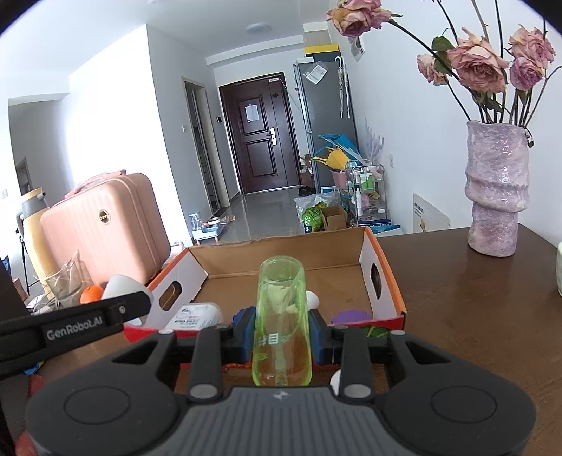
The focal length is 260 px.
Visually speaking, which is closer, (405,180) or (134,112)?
(405,180)

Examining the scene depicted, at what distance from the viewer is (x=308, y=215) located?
244.8 centimetres

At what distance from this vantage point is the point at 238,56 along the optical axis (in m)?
3.448

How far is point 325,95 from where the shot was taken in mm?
2427

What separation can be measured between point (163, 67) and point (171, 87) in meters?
0.293

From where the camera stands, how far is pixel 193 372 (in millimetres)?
63

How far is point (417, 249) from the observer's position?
0.449m

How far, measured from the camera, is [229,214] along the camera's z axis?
363.6 cm

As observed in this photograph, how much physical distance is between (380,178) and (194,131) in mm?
2688

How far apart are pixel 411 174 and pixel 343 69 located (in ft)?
5.905

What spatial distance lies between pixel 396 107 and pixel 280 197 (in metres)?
2.958

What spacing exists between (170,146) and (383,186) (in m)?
2.168

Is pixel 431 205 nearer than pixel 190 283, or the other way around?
pixel 190 283

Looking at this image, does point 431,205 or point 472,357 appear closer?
point 472,357

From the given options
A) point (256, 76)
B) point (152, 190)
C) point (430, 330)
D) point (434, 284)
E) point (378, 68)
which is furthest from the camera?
point (256, 76)

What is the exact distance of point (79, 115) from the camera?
2.157m

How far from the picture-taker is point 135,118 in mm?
2194

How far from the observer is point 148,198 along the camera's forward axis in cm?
49.3

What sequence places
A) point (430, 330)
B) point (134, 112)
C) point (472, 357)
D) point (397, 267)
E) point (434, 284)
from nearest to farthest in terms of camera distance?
point (472, 357), point (430, 330), point (434, 284), point (397, 267), point (134, 112)

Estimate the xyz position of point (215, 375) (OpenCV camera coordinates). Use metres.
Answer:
(-0.018, 0.033, 0.063)

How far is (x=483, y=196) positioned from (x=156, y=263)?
634 mm

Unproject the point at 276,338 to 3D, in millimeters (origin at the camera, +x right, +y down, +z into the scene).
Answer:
(-3, 39, 116)

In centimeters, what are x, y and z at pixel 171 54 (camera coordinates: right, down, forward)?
(-137.6, -247.1, 233.2)
